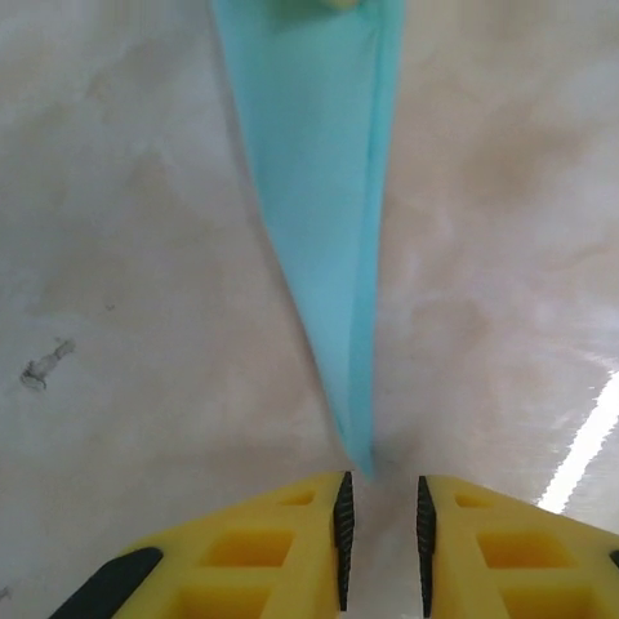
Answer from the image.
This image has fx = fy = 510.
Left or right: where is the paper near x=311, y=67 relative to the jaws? Left
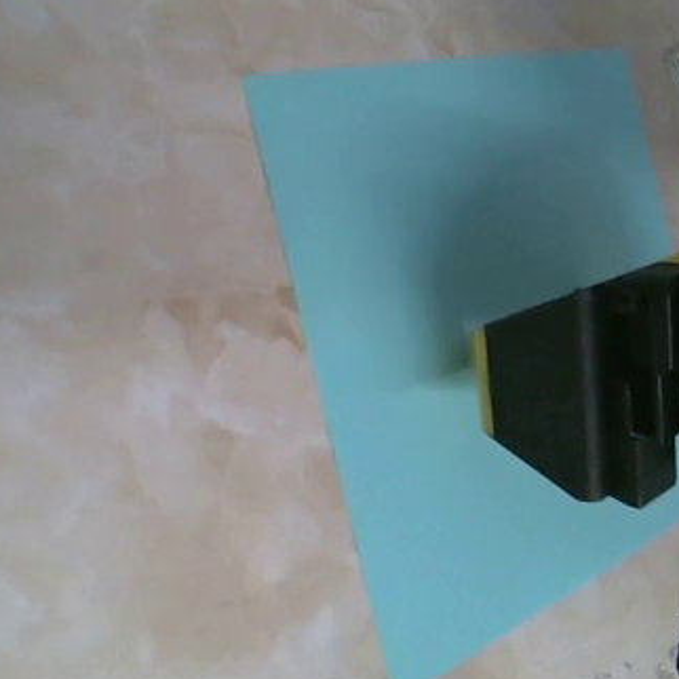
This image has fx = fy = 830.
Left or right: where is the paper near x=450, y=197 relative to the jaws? Right
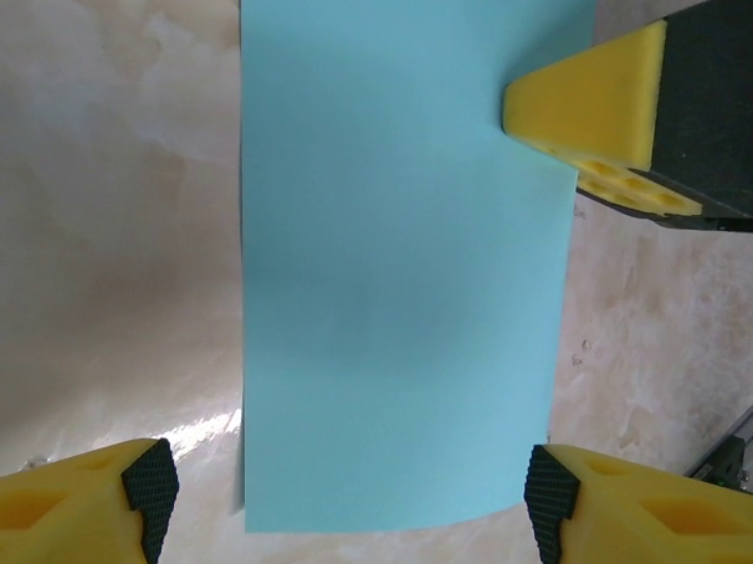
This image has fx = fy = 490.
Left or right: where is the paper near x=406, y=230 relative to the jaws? Right
